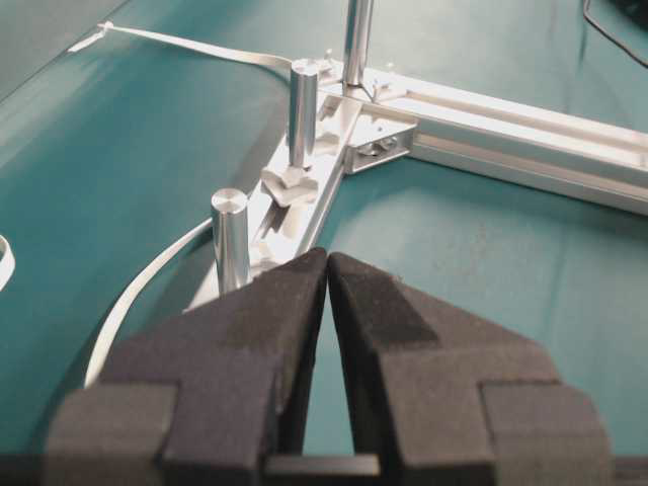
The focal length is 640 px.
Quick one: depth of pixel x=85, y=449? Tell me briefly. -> Pixel x=85, y=449 is at a depth of 2.9 in.
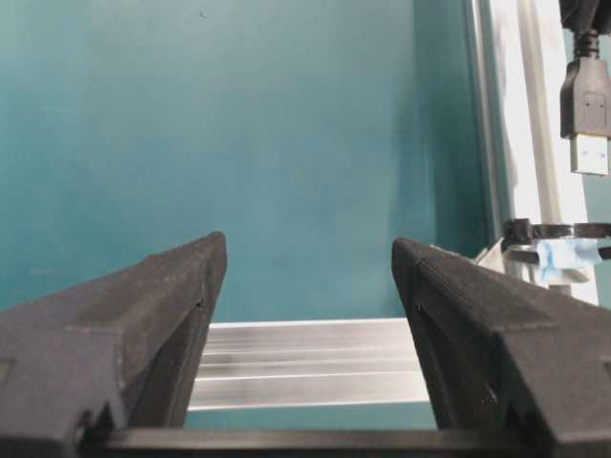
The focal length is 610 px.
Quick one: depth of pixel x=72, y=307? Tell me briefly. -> Pixel x=72, y=307 is at a depth of 4.3 in.
